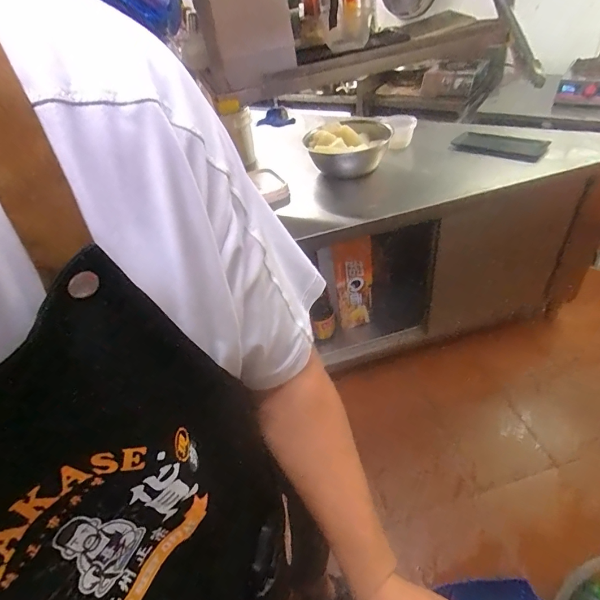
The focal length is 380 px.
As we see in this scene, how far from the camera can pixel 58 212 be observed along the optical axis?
17.8 cm

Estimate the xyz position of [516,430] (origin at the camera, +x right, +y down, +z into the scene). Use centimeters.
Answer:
(80.7, 48.7, 143.8)

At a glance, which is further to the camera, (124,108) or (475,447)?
(475,447)

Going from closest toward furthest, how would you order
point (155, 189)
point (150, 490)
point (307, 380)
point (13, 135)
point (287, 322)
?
point (13, 135) → point (155, 189) → point (150, 490) → point (287, 322) → point (307, 380)

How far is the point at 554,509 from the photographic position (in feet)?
4.10

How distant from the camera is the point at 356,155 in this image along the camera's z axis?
4.258 feet

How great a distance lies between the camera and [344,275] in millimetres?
1447

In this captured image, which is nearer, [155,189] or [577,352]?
[155,189]

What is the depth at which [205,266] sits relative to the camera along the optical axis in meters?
0.23

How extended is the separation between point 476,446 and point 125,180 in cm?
151.6

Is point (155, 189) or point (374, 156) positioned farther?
point (374, 156)

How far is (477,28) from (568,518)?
1.49 meters

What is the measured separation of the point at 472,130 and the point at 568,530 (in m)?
1.42

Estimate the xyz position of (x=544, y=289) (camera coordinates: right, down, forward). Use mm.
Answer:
(925, -39, 1453)

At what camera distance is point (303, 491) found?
1.256ft

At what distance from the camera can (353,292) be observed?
4.898 ft

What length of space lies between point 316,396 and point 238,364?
119 mm

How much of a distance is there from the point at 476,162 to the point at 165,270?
1.45 m

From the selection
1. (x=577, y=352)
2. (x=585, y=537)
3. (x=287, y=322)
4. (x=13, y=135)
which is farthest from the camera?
(x=577, y=352)

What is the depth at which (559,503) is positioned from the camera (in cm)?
126.0

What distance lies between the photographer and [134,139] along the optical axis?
188mm

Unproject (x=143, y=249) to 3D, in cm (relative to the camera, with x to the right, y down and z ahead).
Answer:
(-8.4, -2.7, 20.6)

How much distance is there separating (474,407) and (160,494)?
1.49 metres
